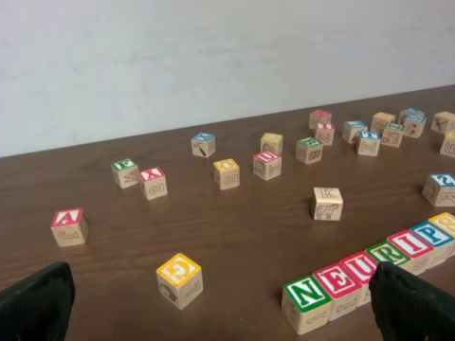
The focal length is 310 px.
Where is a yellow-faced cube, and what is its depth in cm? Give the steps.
Location: (227, 173)
Endpoints: (224, 160), (229, 187)
Size in the image = sqrt((229 - 224)^2 + (187 - 160)^2) = 27 px
Physical size ≈ 3.8 cm
Distance = focal length * physical size / size in the image = 310 * 3.8 / 27 = 43.6 cm
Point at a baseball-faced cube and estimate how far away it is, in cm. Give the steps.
Location: (180, 271)
Endpoints: (163, 296), (196, 263)
Size in the image = sqrt((196 - 163)^2 + (296 - 263)^2) = 47 px
Physical size ≈ 4.3 cm
Distance = focal length * physical size / size in the image = 310 * 4.3 / 47 = 28.4 cm
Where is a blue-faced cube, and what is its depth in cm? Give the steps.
Location: (443, 188)
Endpoints: (443, 174), (443, 206)
Size in the image = 206 - 174 = 32 px
Physical size ≈ 3.9 cm
Distance = focal length * physical size / size in the image = 310 * 3.9 / 32 = 37.8 cm
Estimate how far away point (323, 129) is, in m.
0.522
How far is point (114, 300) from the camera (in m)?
0.285
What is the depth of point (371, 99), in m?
0.730
